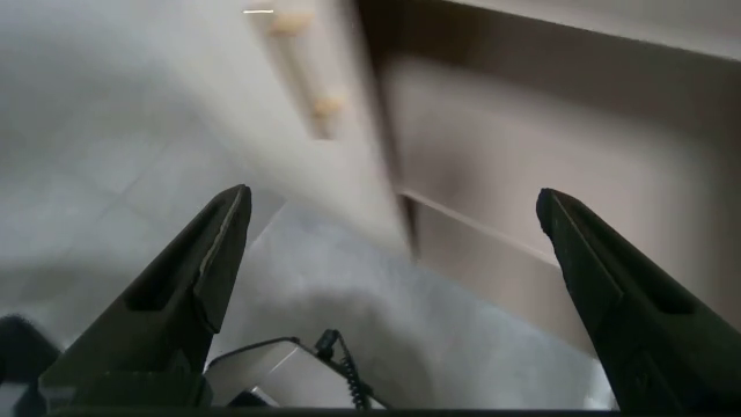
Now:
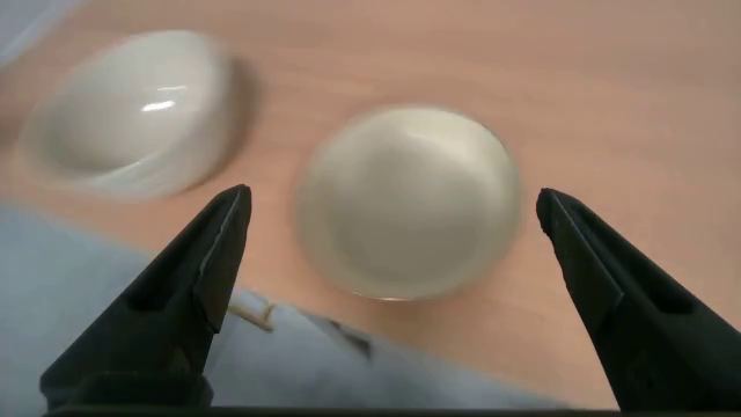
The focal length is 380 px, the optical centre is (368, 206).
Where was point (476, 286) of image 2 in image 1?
out of view
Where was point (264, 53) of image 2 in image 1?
out of view
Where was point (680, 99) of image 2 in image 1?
out of view
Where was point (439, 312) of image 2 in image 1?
out of view
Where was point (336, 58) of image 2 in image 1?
out of view
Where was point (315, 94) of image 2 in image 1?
out of view
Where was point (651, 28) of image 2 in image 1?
out of view
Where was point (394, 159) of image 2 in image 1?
out of view
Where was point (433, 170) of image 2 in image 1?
out of view
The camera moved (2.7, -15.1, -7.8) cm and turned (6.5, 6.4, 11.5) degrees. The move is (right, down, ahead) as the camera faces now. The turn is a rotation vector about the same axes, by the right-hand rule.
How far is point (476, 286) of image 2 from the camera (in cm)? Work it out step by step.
Match in image 1: out of view, so can't triangulate
Depth ≈ 20.8 cm
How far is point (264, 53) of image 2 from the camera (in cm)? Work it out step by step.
Match in image 1: out of view, so can't triangulate
Depth ≈ 38.7 cm
